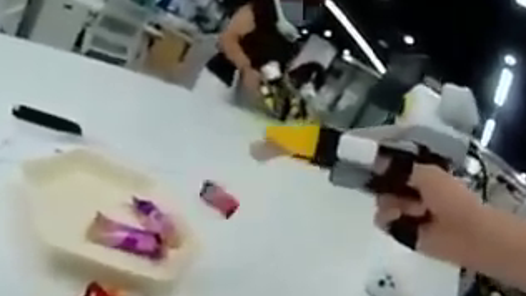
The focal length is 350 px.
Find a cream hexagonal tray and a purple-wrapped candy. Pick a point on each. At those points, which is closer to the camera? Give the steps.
Cream hexagonal tray: pixel (70, 187), depth ≈ 39.6 cm
Purple-wrapped candy: pixel (110, 233), depth ≈ 34.8 cm
Comparison: 34.8 < 39.6
Closer: purple-wrapped candy
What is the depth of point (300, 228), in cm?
68.9
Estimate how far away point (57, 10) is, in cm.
228.2
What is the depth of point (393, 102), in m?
1.929
